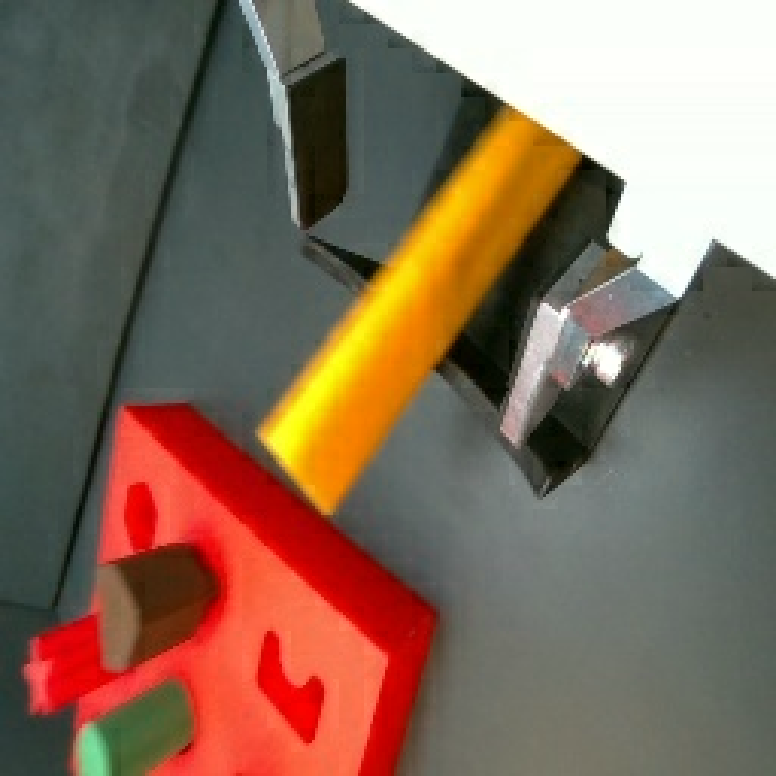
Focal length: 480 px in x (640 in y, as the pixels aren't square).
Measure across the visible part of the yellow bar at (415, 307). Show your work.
Real size ≈ 3.4 cm
Opposite edges: (375, 279), (454, 335)
Size in the image = √((454 − 375)² + (335 − 279)²) = 97 px
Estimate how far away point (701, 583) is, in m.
0.184
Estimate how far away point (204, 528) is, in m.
0.272
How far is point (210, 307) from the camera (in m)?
0.346
